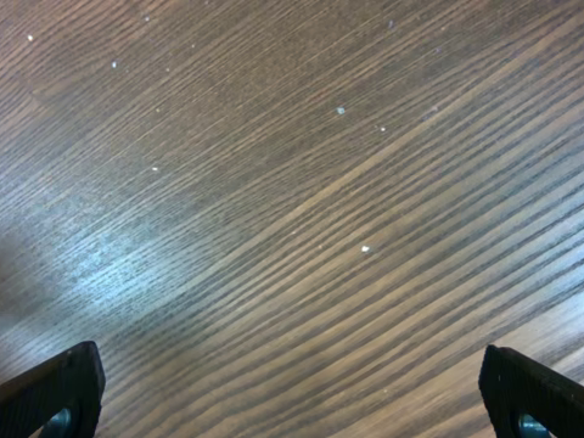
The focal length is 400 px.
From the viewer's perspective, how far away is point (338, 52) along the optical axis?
7.38 inches

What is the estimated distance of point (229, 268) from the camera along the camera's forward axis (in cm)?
20.4

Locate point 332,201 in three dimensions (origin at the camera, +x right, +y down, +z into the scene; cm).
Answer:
(2.0, -0.9, 19.3)

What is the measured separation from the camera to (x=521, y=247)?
180mm

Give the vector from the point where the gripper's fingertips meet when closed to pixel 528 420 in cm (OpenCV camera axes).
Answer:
(4.5, 0.6, -1.7)

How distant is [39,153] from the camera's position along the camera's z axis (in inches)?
8.54

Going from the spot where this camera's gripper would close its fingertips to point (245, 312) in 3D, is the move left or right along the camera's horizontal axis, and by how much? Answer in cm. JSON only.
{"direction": "left", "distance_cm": 2.6}

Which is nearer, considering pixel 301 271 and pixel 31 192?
pixel 301 271

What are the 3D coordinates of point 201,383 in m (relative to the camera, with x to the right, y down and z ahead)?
(-0.048, 0.088, 0.211)

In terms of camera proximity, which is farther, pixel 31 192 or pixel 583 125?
pixel 31 192

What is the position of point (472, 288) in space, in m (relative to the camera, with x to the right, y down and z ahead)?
(0.086, 0.033, 0.185)

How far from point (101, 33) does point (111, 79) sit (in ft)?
0.08

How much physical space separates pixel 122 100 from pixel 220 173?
6.6cm

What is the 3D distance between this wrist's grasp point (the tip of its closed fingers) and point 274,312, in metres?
0.11

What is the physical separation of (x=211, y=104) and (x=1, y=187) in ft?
0.42

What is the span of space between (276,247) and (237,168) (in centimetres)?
4.4

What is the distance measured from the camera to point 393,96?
185 mm

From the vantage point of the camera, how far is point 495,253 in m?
0.18

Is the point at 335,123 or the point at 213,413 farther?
the point at 213,413

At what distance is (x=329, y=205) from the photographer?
0.634ft

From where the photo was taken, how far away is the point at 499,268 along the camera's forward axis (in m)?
0.18

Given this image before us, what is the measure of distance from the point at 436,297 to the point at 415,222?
0.04m

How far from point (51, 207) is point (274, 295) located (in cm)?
13.1

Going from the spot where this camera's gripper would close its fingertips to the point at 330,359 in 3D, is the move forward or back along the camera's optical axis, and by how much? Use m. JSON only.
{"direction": "forward", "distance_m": 0.104}

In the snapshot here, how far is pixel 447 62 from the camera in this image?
18.0cm
